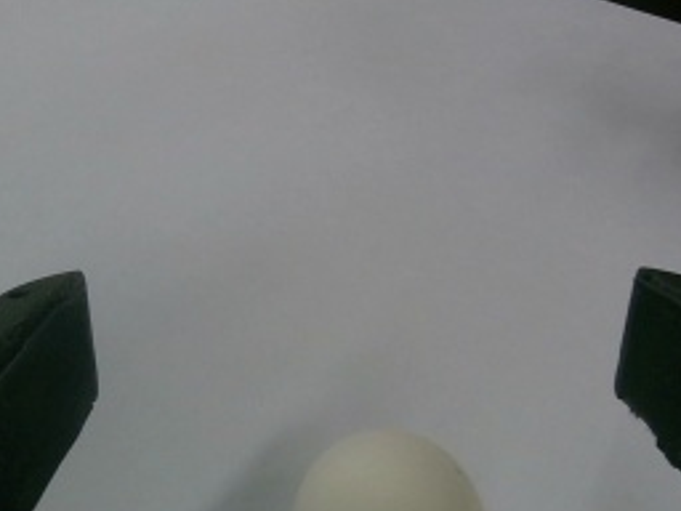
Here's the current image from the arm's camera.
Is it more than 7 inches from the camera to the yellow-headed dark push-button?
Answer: No yellow-headed dark push-button in view, so I can't say.
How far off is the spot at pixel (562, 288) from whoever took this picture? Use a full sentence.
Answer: From the lens, the spot at pixel (562, 288) is about 8.7 inches away.
